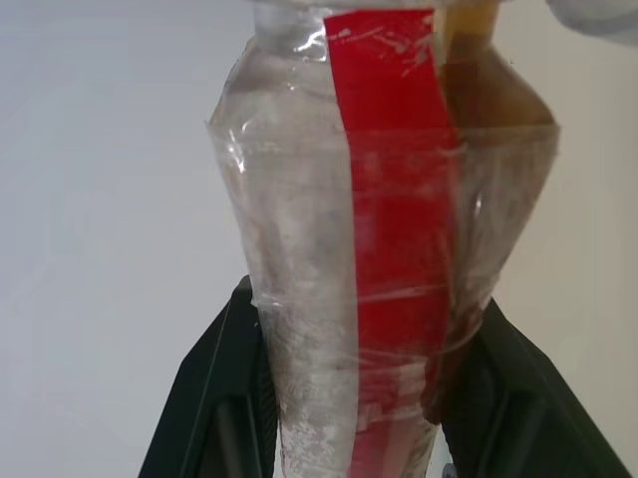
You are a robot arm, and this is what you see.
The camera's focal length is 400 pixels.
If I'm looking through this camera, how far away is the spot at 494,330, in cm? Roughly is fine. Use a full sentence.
The spot at 494,330 sits 7 cm from the camera.
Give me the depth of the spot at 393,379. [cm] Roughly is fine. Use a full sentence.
The camera is separated from the spot at 393,379 by 7 cm.
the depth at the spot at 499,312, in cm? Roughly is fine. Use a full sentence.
In camera coordinates, the spot at 499,312 has a depth of 7 cm.
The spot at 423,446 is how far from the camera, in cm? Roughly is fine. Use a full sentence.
In camera coordinates, the spot at 423,446 has a depth of 8 cm.
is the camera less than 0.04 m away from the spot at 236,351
no
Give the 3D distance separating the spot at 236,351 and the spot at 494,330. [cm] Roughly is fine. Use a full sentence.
The straight-line distance between the spot at 236,351 and the spot at 494,330 is 4 cm.
